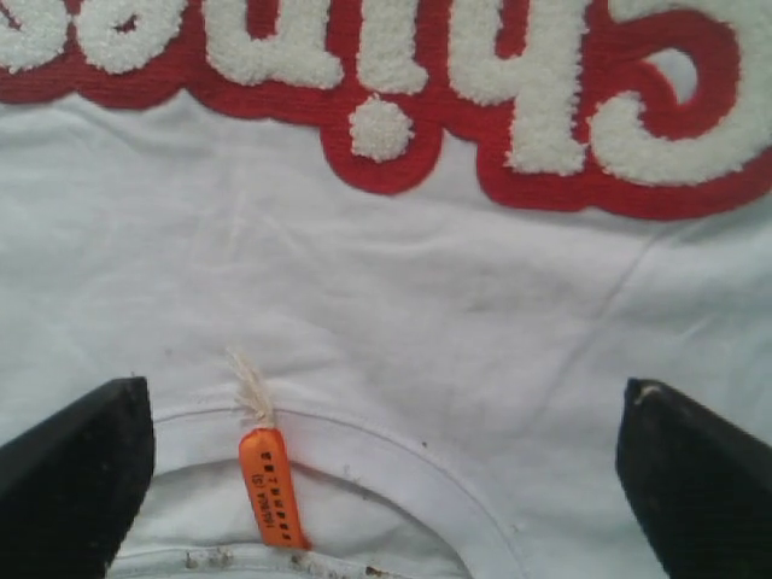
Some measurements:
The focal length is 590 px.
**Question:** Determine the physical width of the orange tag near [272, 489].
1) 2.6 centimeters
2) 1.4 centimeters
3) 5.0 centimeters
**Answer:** 2)

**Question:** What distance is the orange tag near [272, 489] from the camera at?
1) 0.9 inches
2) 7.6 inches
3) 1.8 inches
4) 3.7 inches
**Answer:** 2)

